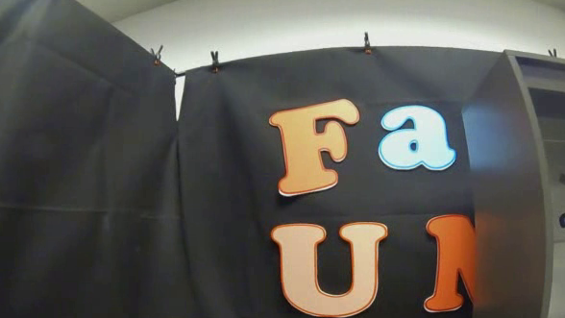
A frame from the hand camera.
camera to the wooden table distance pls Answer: not in this picture
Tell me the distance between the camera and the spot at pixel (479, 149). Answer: ~0.631m
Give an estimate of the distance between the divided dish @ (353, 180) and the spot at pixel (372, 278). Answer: not in view
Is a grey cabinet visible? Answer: yes
